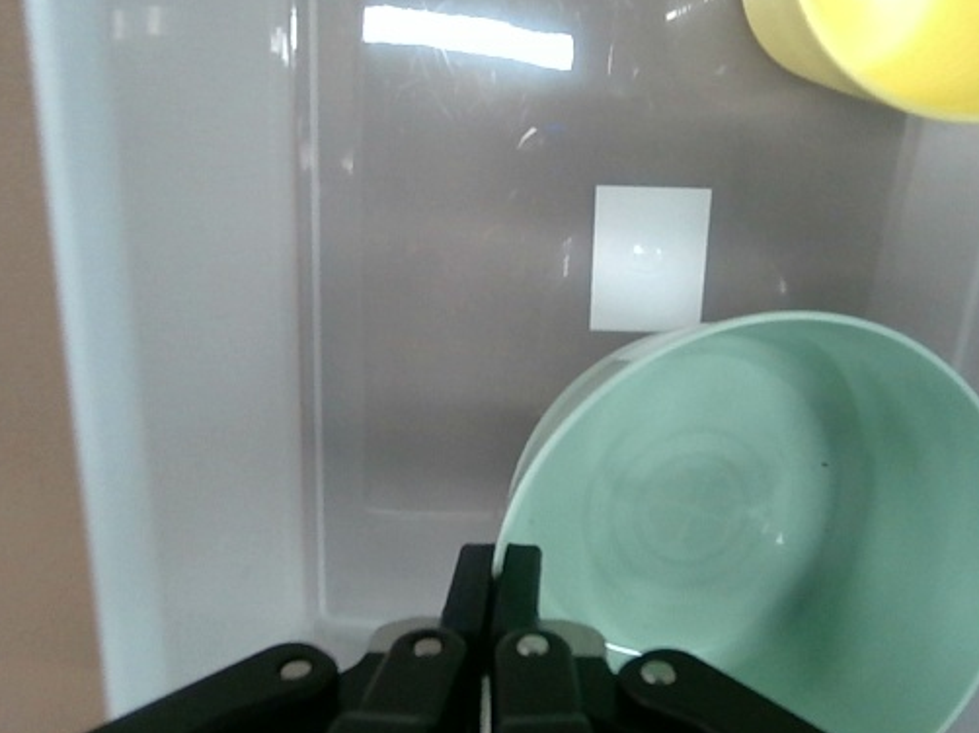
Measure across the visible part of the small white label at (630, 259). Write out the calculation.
Physical size ≈ 3.6 cm
Opposite edges: (590, 258), (705, 262)
Size in the image = sqrt((705 - 590)^2 + (262 - 258)^2) = 115 px
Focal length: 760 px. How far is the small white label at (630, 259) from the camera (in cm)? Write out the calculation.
Distance from the camera = focal length * physical size / size in the image = 760 * 3.6 / 115 = 23.8 cm
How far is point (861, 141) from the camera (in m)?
0.225
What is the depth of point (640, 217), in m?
0.232
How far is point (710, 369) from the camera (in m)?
0.203
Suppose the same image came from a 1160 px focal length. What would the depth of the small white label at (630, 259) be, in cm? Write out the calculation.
Distance from the camera = focal length * physical size / size in the image = 1160 * 3.6 / 115 = 36.3 cm
